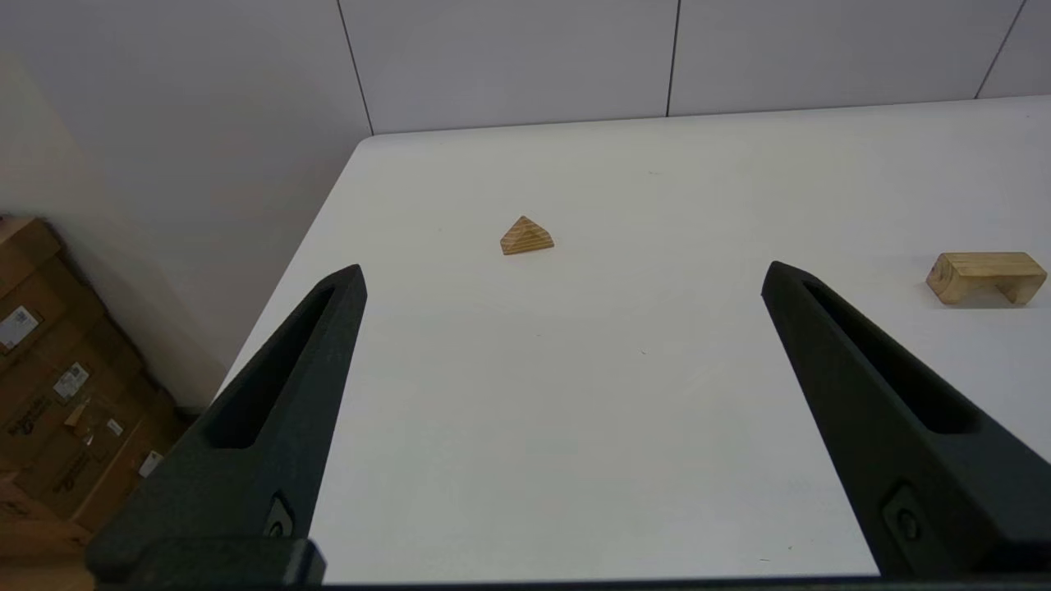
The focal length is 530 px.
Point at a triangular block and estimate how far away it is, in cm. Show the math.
Pixel: (527, 236)
Edge pixels: (502, 237), (545, 230)
Apparent span = √((545 − 502)² + (237 − 230)²) = 44 px
Real span ≈ 4.1 cm
Distance from the camera = focal length × real span ÷ apparent span = 530 × 4.1 ÷ 44 = 49.4 cm
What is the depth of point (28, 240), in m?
0.86
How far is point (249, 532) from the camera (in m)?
0.07
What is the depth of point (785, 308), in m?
0.11
